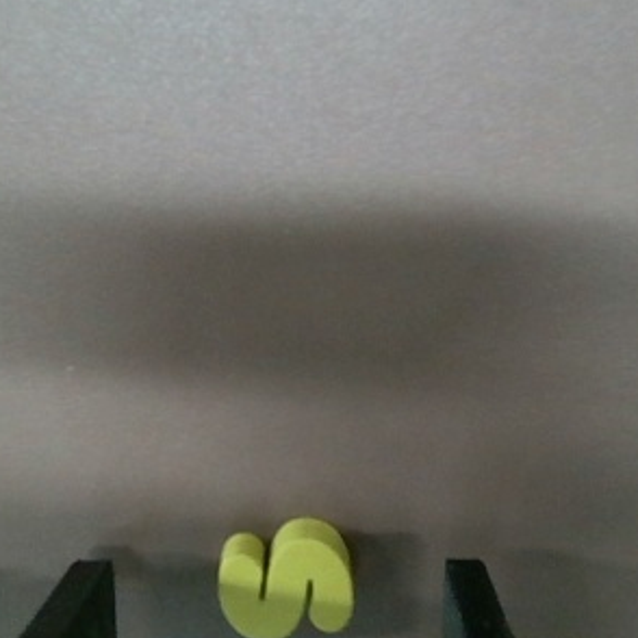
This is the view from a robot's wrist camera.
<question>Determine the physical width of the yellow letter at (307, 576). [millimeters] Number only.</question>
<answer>24</answer>
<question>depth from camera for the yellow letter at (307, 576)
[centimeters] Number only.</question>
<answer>15.3</answer>
